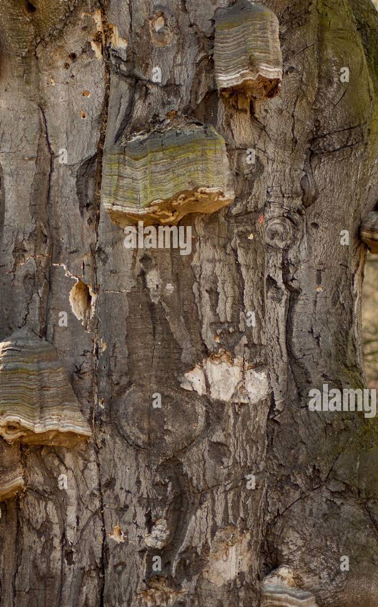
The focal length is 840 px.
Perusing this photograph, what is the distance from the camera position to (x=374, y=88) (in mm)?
2997

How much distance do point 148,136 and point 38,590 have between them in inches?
53.5

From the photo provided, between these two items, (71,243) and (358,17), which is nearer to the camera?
(71,243)

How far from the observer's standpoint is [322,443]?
103 inches

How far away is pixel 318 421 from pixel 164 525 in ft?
1.89

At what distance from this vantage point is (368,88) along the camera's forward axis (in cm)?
291

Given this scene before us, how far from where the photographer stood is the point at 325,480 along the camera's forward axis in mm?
2592

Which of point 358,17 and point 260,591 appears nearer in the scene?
point 260,591

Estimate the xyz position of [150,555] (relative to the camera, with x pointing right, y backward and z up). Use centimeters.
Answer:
(-11, -243, -72)

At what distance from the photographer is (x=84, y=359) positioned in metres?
2.49

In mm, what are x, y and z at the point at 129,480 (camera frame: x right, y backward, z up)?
(-173, -2455, -514)

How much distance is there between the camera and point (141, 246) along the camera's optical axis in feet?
8.03

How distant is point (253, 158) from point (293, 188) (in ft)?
0.66

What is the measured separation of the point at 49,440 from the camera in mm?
2438

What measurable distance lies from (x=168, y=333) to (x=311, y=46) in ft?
3.58

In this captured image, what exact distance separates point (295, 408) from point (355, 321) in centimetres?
43

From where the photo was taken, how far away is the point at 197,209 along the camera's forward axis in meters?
2.39

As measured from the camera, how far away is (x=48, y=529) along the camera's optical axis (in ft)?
8.15

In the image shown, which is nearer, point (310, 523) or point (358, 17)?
point (310, 523)

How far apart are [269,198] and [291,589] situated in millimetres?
1176

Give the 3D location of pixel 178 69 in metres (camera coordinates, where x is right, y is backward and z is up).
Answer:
(-0.03, -2.48, 0.70)
